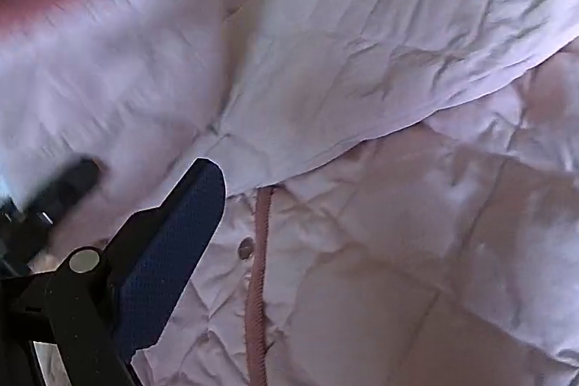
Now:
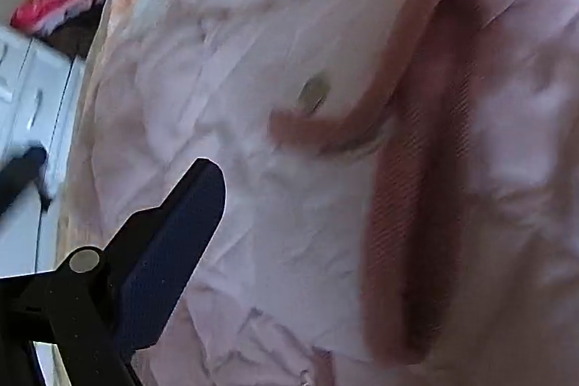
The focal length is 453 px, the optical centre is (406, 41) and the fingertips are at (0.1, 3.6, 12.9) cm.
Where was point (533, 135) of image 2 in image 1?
[443, 218]
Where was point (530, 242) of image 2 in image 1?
[434, 301]
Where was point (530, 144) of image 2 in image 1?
[440, 225]
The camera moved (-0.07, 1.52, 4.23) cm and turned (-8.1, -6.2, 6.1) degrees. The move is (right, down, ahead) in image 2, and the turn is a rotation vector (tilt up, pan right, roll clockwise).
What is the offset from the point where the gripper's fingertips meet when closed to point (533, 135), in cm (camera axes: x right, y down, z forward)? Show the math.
In image 1: (443, 218)
Lens distortion: small
Without the rotation = (443, 218) rotated by (8.1, 6.2, -6.1) degrees = (505, 143)
Disparity in x = 505 − 533 = -28 px
Pixels from centre = 505 − 406 = 99 px
Depth = (focal length × move right − pixels from centre × move ahead) ÷ disparity = (453 × (-0.07) − 99 × 4.23) ÷ (-28) = (-31.71 − 418.77) ÷ (-28) = -450.48 ÷ (-28) = 16.1 cm
Right of the camera ≈ 4.7 cm
Down from the camera ≈ 3.5 cm
Offset = (right, down, depth) − fingertips = (4.7, 3.5, 16.1) − (0.1, 3.6, 12.9) = (4.6, -0.1, 3.2) cm
Between the fingers? no
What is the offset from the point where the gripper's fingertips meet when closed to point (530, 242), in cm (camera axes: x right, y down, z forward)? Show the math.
In image 1: (434, 301)
Lens distortion: too large to triangulate
Estimated depth ≈ 13.8 cm
Right of the camera ≈ 4.2 cm
Down from the camera ≈ 6.8 cm
Offset = (right, down, depth) − fingertips = (4.2, 6.8, 13.8) − (0.1, 3.6, 12.9) = (4.1, 3.2, 0.9) cm
Between the fingers? no
